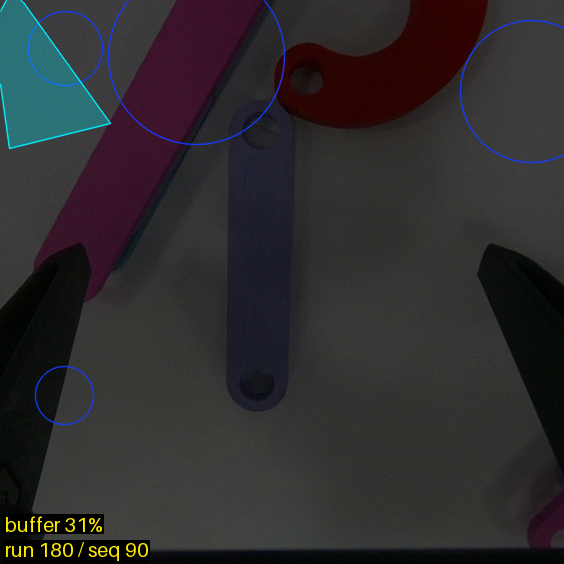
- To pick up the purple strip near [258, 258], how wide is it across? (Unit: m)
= 0.02
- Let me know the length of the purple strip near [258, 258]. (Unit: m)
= 0.09
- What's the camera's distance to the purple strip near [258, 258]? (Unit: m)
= 0.15
